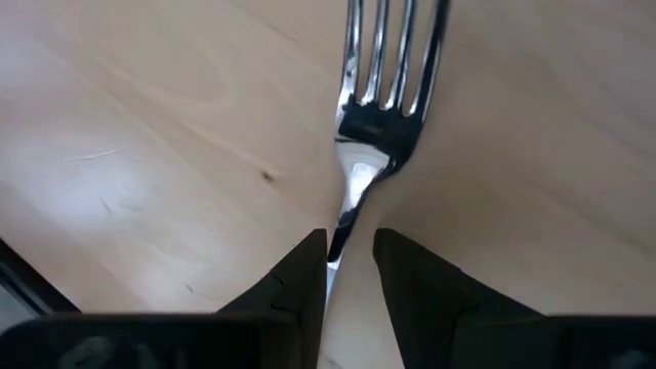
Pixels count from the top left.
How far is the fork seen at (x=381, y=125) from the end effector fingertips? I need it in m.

Approx. 0.041 m.

